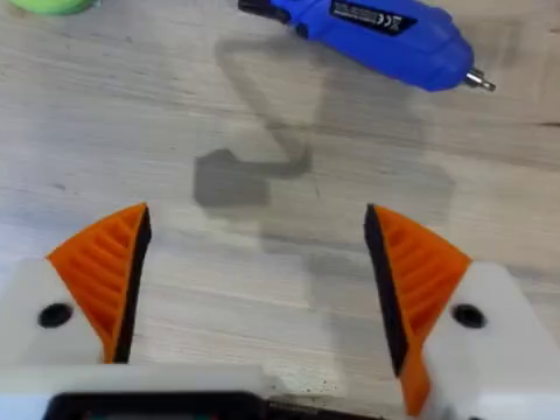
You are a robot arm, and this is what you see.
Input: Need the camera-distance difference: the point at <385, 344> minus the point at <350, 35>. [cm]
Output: about 10.8 cm
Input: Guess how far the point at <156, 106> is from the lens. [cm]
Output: about 31.1 cm
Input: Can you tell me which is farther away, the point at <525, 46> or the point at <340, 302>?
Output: the point at <340, 302>
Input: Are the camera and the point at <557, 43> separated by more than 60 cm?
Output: no
